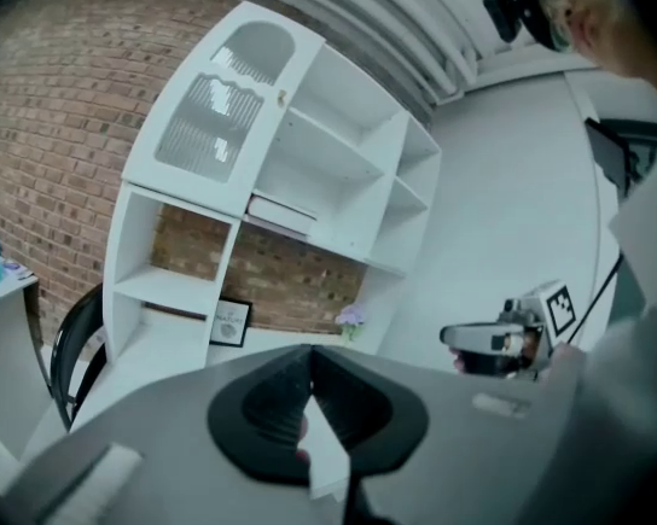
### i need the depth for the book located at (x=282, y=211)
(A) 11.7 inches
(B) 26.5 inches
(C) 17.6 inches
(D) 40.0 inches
(C) 17.6 inches

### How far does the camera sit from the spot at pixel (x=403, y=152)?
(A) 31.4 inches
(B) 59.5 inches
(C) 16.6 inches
(A) 31.4 inches

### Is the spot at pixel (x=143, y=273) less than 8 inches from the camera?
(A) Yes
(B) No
(B) No

